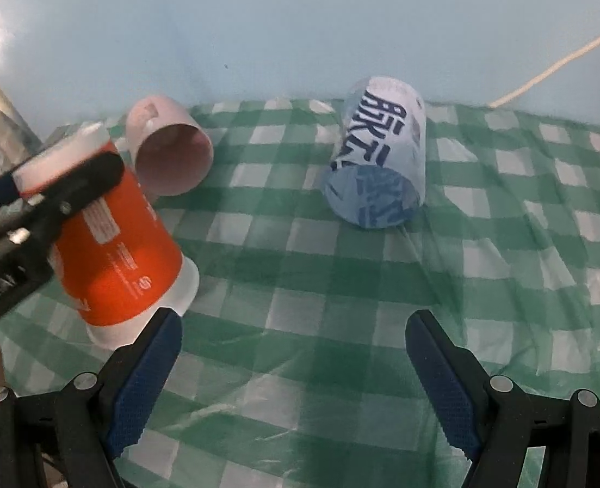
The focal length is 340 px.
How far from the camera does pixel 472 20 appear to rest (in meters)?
0.227

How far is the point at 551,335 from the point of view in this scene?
16.6 centimetres

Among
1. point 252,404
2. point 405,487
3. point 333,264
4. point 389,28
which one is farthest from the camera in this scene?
point 389,28

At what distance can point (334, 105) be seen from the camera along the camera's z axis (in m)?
0.337

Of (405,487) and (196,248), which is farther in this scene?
(196,248)

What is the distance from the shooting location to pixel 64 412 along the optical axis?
0.056 m

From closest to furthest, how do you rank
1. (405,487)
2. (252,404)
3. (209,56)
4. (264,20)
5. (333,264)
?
1. (405,487)
2. (252,404)
3. (333,264)
4. (264,20)
5. (209,56)

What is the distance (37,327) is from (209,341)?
0.641ft

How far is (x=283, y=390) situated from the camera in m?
0.190

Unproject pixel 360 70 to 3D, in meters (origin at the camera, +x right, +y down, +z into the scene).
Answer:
(0.064, -0.178, 0.312)

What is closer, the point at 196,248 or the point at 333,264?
the point at 333,264

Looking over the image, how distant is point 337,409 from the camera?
177 millimetres

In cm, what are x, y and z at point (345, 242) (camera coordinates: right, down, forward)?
(3.3, -0.1, 24.1)

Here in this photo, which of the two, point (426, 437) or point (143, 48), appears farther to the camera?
point (143, 48)

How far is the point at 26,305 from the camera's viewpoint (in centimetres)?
26.3

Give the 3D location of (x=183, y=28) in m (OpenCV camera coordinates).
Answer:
(-0.132, -0.242, 0.306)

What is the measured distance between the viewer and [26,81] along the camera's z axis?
41.2 centimetres

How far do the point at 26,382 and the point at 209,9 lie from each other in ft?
1.357

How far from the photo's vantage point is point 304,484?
0.154m

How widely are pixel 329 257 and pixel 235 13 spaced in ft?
0.869

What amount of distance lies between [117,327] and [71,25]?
0.434m

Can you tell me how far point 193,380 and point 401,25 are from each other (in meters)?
0.341

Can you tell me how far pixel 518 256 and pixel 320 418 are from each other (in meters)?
0.171
